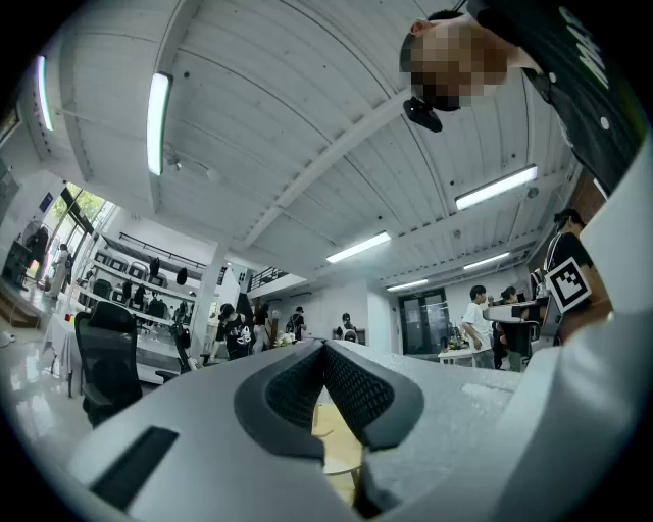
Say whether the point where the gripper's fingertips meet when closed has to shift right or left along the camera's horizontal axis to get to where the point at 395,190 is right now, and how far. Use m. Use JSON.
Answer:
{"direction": "right", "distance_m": 0.939}

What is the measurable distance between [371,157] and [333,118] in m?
0.609

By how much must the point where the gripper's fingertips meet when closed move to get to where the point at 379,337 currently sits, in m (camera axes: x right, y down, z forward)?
(1.558, 2.199, 4.072)

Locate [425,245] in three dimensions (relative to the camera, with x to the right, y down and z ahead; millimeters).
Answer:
(2201, -375, 3058)

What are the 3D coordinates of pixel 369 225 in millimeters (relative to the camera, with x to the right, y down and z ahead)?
(763, -636, 2605)

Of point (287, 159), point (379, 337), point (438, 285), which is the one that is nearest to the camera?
point (287, 159)

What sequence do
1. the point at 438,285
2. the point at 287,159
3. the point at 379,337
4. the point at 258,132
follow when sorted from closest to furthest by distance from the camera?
1. the point at 258,132
2. the point at 287,159
3. the point at 379,337
4. the point at 438,285

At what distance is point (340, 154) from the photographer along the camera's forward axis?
1357mm

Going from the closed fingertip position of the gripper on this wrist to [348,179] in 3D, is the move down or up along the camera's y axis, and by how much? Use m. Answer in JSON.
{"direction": "up", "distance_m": 1.104}

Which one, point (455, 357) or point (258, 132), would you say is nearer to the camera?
point (258, 132)

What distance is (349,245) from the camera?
3.186m

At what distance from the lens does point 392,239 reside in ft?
9.596

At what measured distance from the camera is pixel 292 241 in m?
3.143

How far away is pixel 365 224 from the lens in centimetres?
259.4

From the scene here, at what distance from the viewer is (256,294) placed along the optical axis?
687.0 centimetres

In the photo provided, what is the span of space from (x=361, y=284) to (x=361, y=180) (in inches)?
131.01

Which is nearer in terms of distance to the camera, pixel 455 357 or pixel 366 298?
pixel 455 357

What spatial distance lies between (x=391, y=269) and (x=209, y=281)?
4452 millimetres

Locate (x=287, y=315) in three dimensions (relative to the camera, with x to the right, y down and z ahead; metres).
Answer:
(-1.657, 2.282, 6.288)

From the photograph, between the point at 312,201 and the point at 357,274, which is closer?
the point at 312,201

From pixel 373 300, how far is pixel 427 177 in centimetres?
367.4

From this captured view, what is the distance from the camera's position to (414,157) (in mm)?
1447

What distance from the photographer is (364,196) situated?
204.5cm

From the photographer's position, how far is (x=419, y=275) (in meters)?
4.151

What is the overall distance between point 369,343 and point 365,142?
429.0 centimetres

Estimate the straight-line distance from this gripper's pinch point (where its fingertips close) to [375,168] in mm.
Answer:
2037

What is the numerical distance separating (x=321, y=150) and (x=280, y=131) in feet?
1.611
